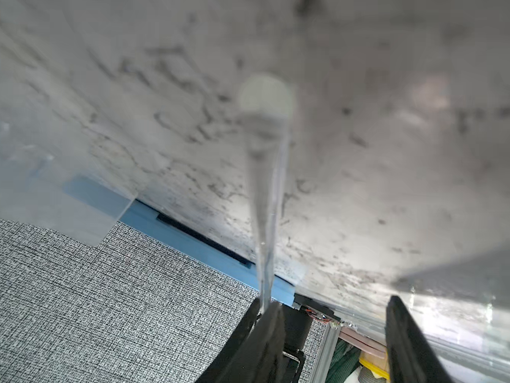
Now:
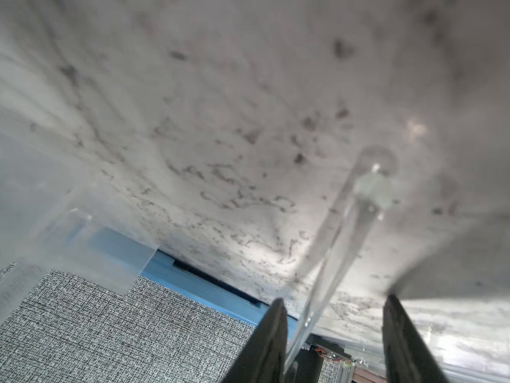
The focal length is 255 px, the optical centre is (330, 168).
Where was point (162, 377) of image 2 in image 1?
[155, 324]
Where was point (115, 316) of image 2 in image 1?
[107, 264]
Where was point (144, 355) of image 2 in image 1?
[137, 302]
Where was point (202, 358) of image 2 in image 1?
[194, 309]
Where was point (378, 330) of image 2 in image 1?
[376, 303]
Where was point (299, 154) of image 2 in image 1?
out of view
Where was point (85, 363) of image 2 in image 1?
[79, 307]
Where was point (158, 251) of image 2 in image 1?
[137, 202]
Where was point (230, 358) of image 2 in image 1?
[222, 311]
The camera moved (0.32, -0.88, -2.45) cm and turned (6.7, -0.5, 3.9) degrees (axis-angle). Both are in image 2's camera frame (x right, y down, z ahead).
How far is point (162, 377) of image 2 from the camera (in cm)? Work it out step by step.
Match in image 1: (155, 324)
Lens distortion: small, but non-square pixels can throw off triangulation
Depth: about 59.8 cm
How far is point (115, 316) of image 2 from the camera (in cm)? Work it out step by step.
Match in image 1: (107, 264)
Lens distortion: small, but non-square pixels can throw off triangulation
Depth: about 60.5 cm
